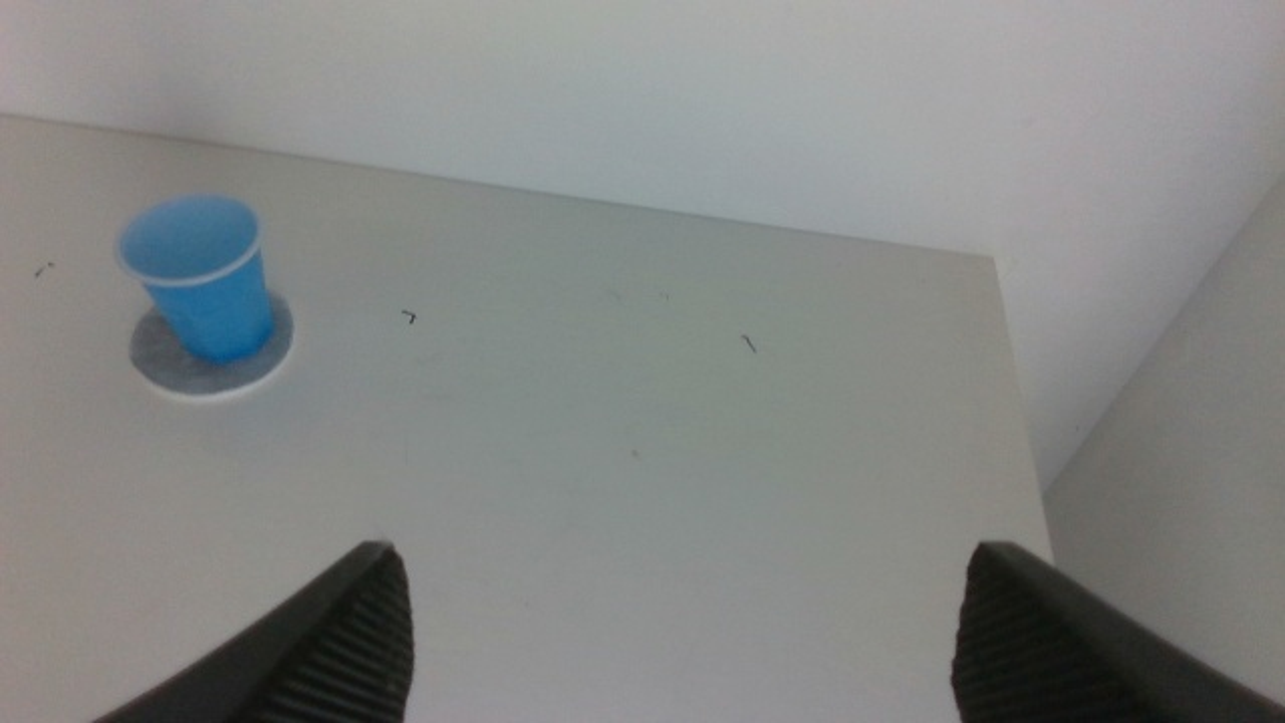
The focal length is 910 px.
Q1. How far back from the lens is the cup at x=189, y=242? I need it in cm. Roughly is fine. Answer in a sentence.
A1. The range from the camera to the cup at x=189, y=242 is 49 centimeters.

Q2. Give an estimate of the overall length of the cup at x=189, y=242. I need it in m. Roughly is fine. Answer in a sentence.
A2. Judging from the image, the cup at x=189, y=242 is about 0.09 meters long.

